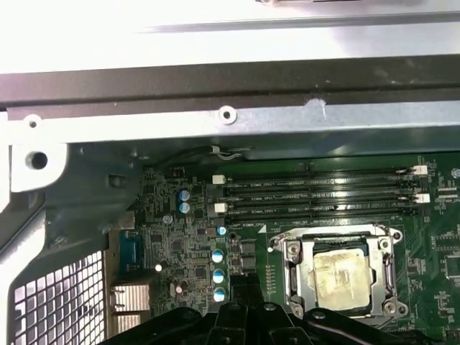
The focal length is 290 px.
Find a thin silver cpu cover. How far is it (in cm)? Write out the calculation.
Pixel: (338, 236)
Opposite edges: (283, 279), (395, 272)
Size in the image = sqrt((395 - 283)^2 + (279 - 272)^2) = 112 px
Real size ≈ 8.4 cm
Distance from the camera = focal length * real size / size in the image = 290 * 8.4 / 112 = 21.8 cm
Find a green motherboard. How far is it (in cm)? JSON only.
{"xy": [438, 248], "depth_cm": 21.9}
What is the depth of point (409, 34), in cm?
7.4
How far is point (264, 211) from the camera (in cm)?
21.9
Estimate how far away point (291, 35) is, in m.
0.07
